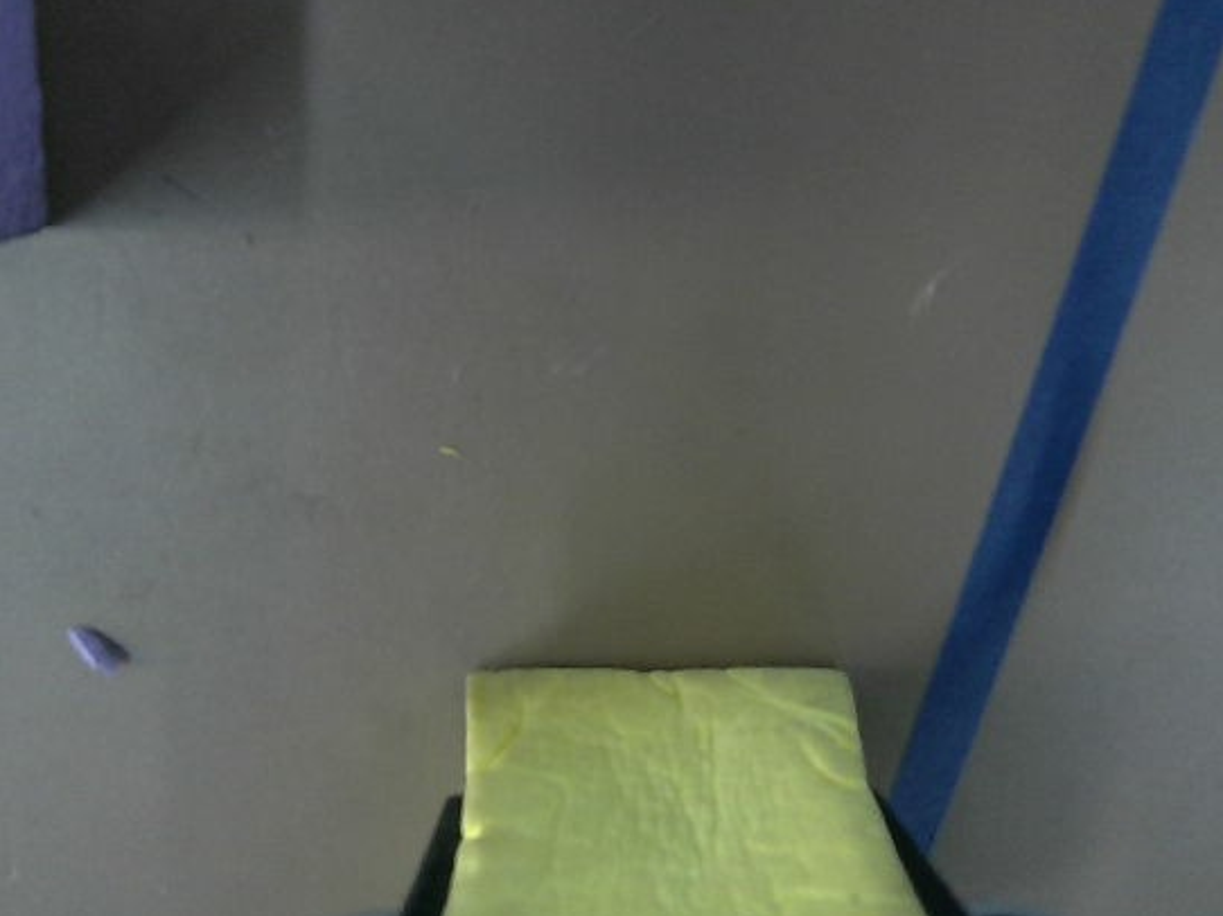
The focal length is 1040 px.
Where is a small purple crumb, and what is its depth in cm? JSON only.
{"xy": [98, 644], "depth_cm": 16.4}
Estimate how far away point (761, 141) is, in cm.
14.0
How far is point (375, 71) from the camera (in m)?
0.137
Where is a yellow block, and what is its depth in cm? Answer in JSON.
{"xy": [680, 822], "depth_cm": 13.2}
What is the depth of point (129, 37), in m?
0.135
